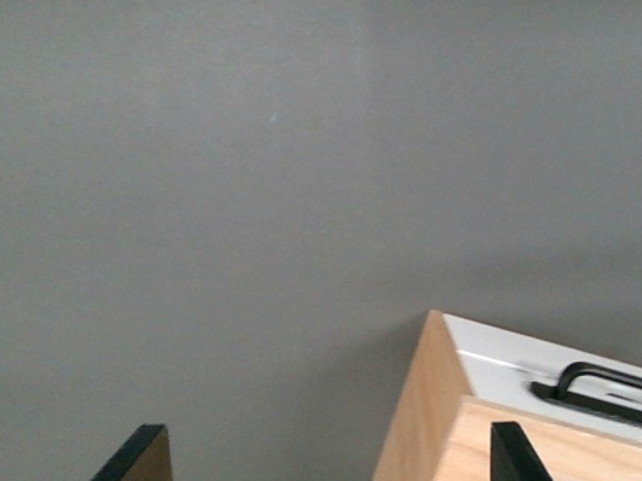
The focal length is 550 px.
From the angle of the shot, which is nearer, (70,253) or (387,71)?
(387,71)

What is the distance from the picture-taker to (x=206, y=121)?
555 millimetres

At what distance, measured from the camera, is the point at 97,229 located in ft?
1.93

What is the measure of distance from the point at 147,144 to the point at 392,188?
0.816 ft

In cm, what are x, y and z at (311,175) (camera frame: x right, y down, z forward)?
(-0.8, -6.6, 55.9)

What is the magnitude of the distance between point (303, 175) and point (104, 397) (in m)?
0.34

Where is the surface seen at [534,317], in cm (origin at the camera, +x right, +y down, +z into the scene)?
(23.1, 8.3, 57.5)

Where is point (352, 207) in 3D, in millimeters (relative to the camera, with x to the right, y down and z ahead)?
(34, -33, 563)

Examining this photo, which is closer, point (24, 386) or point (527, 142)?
point (527, 142)

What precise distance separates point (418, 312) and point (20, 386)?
1.470 ft

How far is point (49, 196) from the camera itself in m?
0.58

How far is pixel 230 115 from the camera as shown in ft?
1.81

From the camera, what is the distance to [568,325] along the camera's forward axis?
0.57 meters

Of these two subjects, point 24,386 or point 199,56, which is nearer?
point 199,56

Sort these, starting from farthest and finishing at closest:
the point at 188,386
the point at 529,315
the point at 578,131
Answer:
1. the point at 188,386
2. the point at 529,315
3. the point at 578,131

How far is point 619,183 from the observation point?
0.54m

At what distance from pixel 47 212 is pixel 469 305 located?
450mm

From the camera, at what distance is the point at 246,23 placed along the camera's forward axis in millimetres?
532

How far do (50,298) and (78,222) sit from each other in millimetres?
92

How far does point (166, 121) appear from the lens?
55.7cm

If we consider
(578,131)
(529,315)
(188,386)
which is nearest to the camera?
(578,131)

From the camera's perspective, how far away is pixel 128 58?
1.795ft

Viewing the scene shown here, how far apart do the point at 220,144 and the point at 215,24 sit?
112 millimetres
